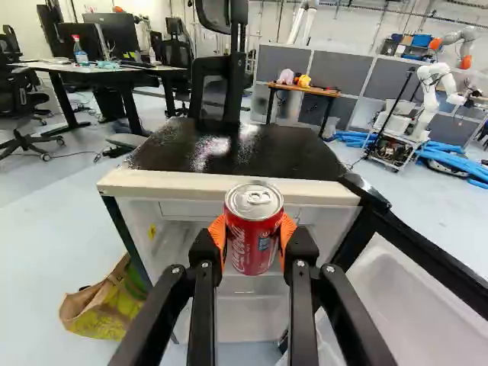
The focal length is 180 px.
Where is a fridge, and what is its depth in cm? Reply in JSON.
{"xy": [149, 181], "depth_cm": 29.2}
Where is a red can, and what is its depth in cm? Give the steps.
Location: (251, 245)
Edges: (228, 227), (277, 227)
Size in the image = 277 - 228 = 49 px
Actual size ≈ 4.6 cm
Distance from the camera = focal length × actual size / size in the image = 180 × 4.6 / 49 = 16.9 cm
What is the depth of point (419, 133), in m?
2.153
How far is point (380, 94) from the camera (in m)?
2.665
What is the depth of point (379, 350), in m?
0.079
